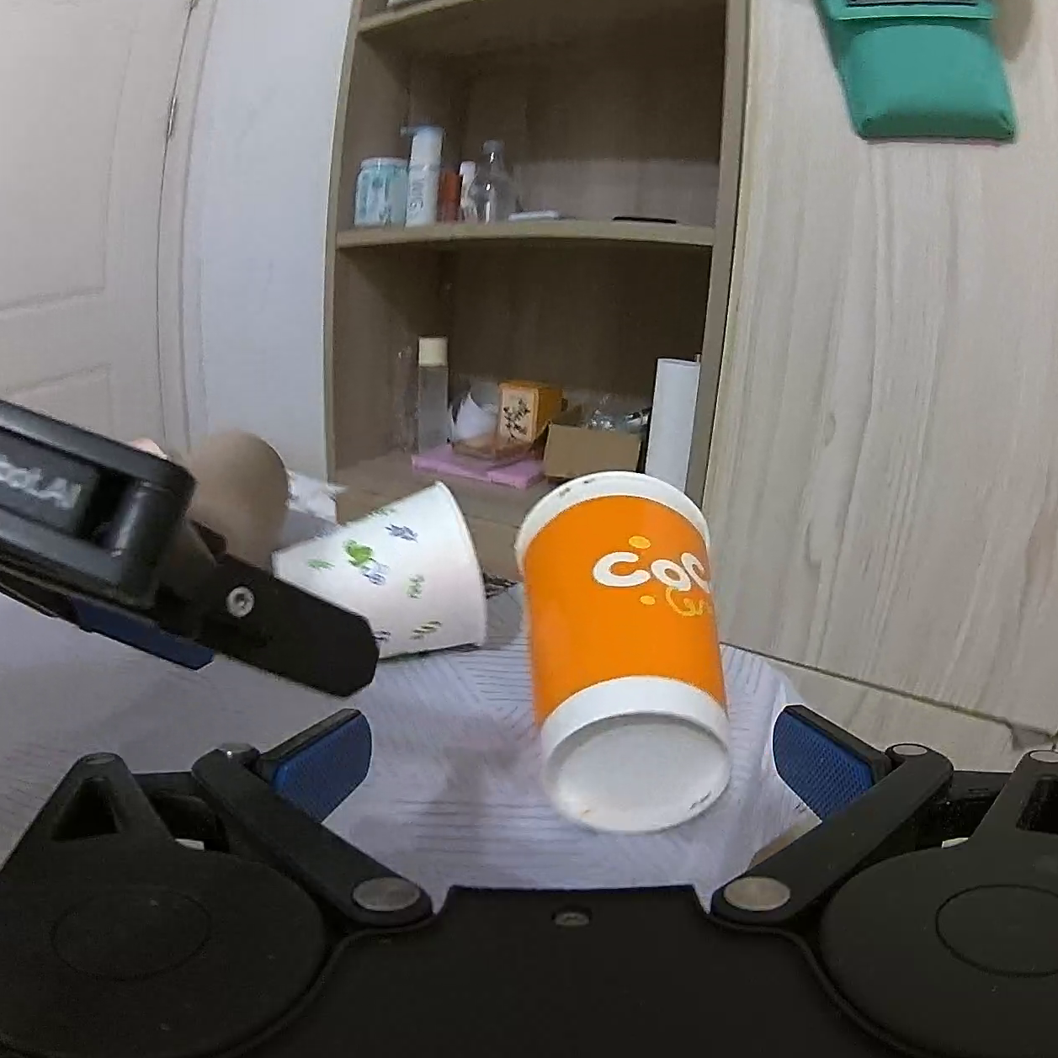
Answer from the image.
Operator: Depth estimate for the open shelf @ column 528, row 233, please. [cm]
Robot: 56.4 cm.
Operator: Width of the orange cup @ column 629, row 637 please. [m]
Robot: 0.066 m.
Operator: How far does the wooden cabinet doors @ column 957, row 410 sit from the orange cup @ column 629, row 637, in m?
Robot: 0.374 m.
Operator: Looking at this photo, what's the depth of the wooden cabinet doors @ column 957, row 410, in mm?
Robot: 401 mm.
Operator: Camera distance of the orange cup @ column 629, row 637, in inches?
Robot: 7.6 in.
